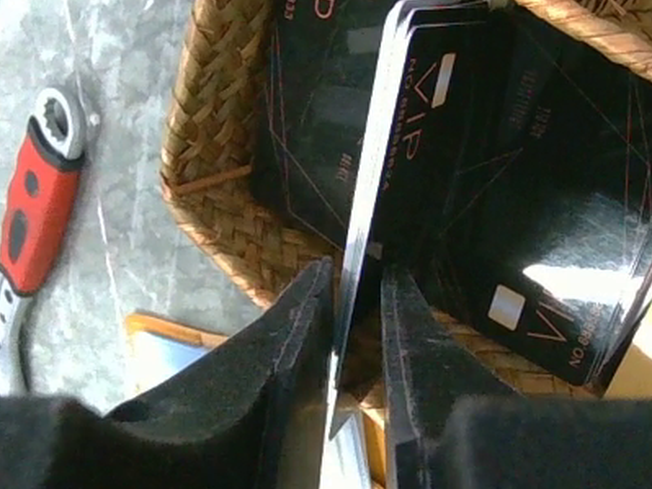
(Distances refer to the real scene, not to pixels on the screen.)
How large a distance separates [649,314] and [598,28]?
8.2cm

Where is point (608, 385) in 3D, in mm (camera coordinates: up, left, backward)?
(-34, -69, -171)

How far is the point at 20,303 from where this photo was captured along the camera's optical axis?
1.343 feet

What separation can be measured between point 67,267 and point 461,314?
26.4cm

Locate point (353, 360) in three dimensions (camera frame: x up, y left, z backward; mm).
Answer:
(-22, -6, -137)

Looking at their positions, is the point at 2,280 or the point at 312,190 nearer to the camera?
the point at 312,190

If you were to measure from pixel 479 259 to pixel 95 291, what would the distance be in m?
0.251

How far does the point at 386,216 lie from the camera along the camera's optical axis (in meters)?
0.132

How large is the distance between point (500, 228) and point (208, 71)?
0.279 ft

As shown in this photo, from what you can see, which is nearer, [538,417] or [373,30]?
[538,417]

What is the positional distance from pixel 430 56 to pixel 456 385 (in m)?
0.063

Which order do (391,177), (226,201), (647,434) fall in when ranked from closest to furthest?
(647,434), (391,177), (226,201)

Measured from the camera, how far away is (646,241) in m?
0.158

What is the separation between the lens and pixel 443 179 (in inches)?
5.86

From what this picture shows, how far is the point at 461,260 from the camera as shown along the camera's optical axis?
173mm

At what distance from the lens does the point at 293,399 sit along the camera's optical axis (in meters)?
0.084

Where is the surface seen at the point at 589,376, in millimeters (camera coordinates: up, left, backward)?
(-33, -65, -173)

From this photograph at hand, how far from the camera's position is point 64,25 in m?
0.320

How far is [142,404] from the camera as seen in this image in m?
0.080

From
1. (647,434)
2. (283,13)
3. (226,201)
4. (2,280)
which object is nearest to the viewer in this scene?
(647,434)

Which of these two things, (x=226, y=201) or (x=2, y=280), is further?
(x=2, y=280)

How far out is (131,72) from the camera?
29.8 cm

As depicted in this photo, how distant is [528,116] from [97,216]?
0.809 ft
